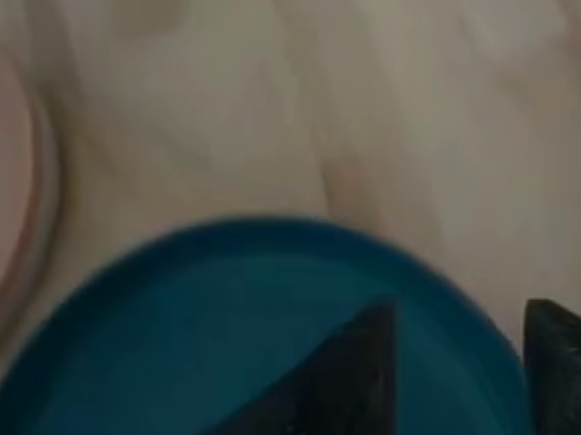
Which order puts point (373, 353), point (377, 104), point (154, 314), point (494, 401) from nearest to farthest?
point (373, 353), point (494, 401), point (154, 314), point (377, 104)

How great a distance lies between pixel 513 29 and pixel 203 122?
15.8cm

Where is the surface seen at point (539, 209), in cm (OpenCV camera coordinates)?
(10.8, -0.4, 27.2)

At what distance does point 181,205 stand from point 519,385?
0.596 feet

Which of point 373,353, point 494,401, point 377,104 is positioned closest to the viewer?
point 373,353

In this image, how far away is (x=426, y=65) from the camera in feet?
1.008

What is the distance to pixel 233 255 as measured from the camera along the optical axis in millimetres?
229

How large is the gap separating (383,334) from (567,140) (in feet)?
0.726

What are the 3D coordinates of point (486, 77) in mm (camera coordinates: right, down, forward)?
(91, -65, 295)

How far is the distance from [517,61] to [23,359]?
9.22 inches

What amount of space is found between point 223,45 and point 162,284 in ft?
0.520

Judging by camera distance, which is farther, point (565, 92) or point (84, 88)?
point (84, 88)

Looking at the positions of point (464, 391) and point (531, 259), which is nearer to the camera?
point (464, 391)

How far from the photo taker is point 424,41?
0.311m

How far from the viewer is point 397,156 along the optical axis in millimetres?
300

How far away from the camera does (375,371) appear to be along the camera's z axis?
0.260ft

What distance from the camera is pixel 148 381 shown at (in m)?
0.235

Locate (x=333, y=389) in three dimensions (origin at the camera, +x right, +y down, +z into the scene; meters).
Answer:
(0.005, 0.019, 0.073)

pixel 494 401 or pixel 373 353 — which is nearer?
pixel 373 353

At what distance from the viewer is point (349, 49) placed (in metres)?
0.323

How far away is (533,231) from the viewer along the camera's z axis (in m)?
0.270

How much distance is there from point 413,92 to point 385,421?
0.780 feet

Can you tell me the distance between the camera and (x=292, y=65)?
331 millimetres
